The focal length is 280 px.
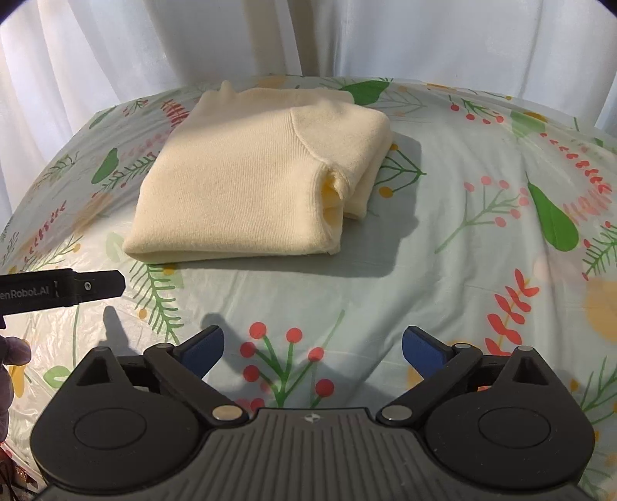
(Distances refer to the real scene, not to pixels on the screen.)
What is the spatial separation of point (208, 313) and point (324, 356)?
9.1 cm

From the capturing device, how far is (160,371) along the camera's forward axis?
0.230 feet

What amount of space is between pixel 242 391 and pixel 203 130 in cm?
24.8

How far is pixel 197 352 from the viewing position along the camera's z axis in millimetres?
104

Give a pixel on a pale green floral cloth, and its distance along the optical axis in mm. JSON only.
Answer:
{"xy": [482, 239], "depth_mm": 208}

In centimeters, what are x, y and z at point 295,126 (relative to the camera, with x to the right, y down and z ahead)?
(-1.4, -11.8, 23.5)

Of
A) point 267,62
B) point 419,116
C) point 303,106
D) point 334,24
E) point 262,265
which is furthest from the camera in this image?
point 267,62

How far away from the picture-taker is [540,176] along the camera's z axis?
23.5 cm

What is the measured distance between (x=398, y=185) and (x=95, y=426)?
0.863 feet

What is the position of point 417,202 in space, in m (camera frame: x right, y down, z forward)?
(0.091, -0.050, 0.234)

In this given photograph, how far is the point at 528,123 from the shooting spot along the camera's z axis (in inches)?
10.81

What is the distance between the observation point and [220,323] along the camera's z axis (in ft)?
0.65

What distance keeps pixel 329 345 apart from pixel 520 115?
0.40 metres

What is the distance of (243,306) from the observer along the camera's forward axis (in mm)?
202

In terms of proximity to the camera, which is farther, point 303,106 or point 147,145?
point 147,145

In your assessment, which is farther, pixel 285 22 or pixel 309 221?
pixel 285 22

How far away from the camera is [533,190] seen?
0.744 feet

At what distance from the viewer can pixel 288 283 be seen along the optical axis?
208 mm
